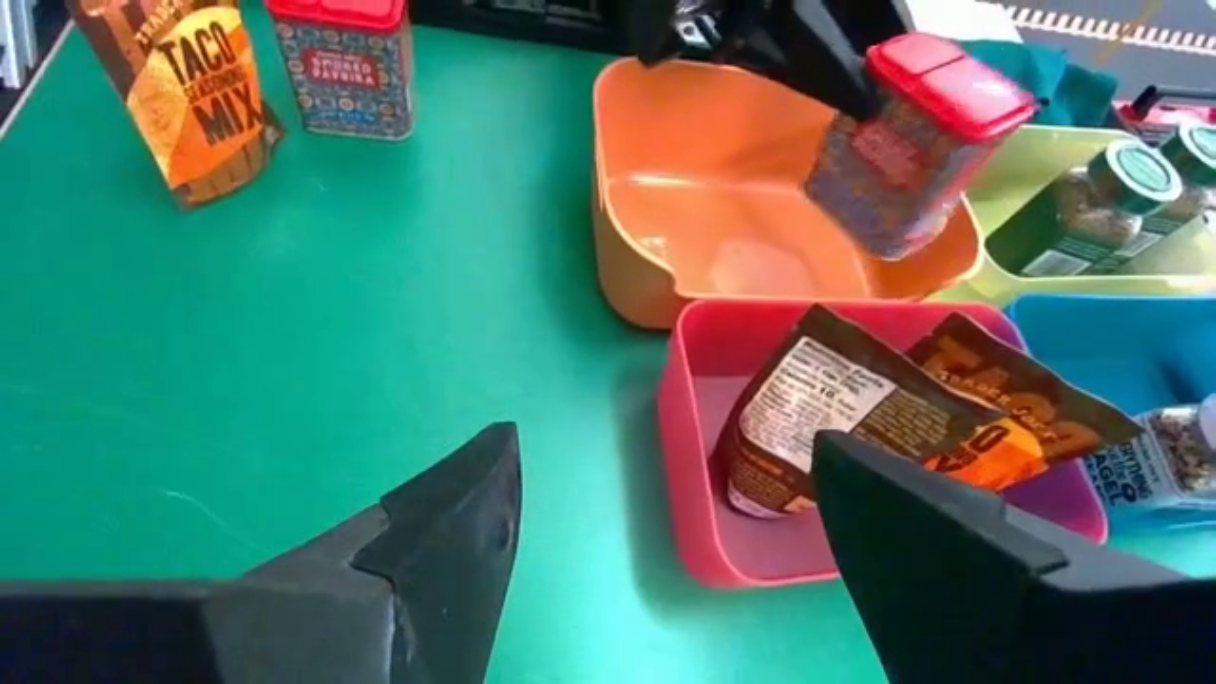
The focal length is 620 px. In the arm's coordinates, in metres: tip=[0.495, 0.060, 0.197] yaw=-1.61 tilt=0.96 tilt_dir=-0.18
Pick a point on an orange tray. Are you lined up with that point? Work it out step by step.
Orange tray: at (760, 190)
Spot straight below the gripper: (560, 628)
Offset right in the picture ~ 0.119 m
Offset up in the picture ~ 0.273 m
Picture right, in the arm's axes = (cos(yaw), sin(yaw)) = (cos(-1.61), sin(-1.61)) = (-0.039, -0.999)
Picture up, in the arm's axes = (-sin(yaw), cos(yaw)) = (0.999, -0.039)
Move = offset right * picture right + offset up * picture up = 0.119 * (-0.039, -0.999) + 0.273 * (0.999, -0.039) = (0.268, -0.130) m
Goal = tip + move = (0.495, 0.060) + (0.268, -0.130) = (0.763, -0.070) m
Length of the move = sqrt(0.268**2 + (-0.130)**2) = 0.298 m
Lined up (within 0.02 m)? 0.298 >= 0.02, so no
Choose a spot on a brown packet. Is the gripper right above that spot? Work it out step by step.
Brown packet: at (893, 428)
Spot straight below the gripper: (560, 628)
Offset right in the picture ~ 0.118 m
Offset up in the picture ~ 0.062 m
Picture right, in the arm's axes = (cos(yaw), sin(yaw)) = (cos(-1.61), sin(-1.61)) = (-0.039, -0.999)
Picture up, in the arm's axes = (-sin(yaw), cos(yaw)) = (0.999, -0.039)
Move = offset right * picture right + offset up * picture up = 0.118 * (-0.039, -0.999) + 0.062 * (0.999, -0.039) = (0.057, -0.120) m
Goal = tip + move = (0.495, 0.060) + (0.057, -0.120) = (0.552, -0.060) m
Length of the move = sqrt(0.057**2 + (-0.120)**2) = 0.133 m
Lined up (within 0.02 m)? 0.133 >= 0.02, so no
